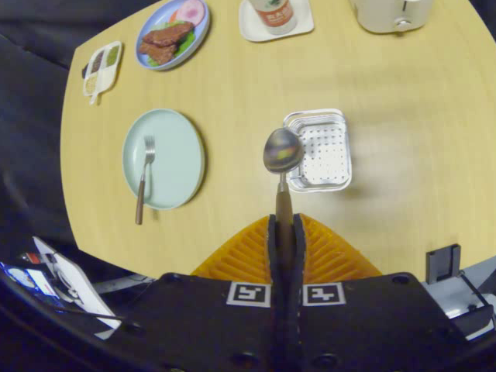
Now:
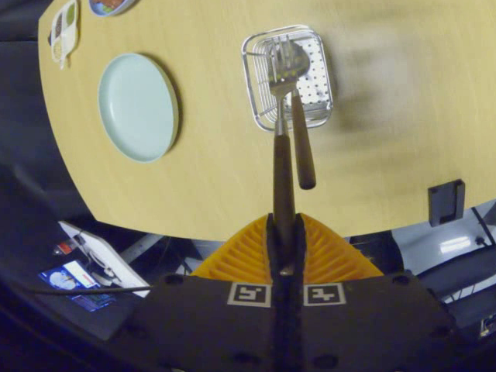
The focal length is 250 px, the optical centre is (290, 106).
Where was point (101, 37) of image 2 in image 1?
[139, 87]
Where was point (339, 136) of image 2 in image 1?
[349, 202]
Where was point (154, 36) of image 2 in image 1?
[193, 98]
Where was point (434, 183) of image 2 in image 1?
[432, 247]
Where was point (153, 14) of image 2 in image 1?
[196, 79]
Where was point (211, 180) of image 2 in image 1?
[221, 237]
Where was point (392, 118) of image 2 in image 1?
[397, 192]
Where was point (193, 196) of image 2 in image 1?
[198, 249]
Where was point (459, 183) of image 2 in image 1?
[456, 246]
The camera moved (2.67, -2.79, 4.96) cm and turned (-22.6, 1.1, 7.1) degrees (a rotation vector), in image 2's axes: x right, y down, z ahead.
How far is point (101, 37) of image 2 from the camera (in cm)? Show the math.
In image 1: (139, 87)
Lens distortion: too large to triangulate
Depth by eye ≈ 39.2 cm
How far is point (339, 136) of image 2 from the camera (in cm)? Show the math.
In image 1: (349, 202)
Lens distortion: too large to triangulate
Depth by eye ≈ 31.6 cm
